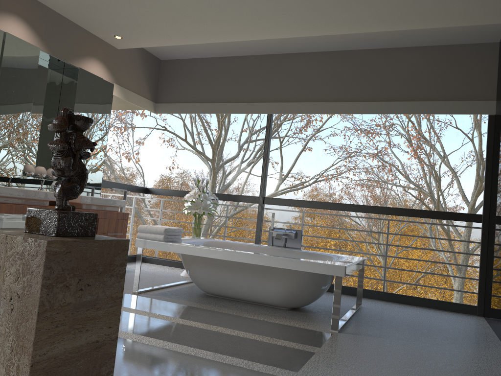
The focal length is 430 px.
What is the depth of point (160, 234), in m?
4.043
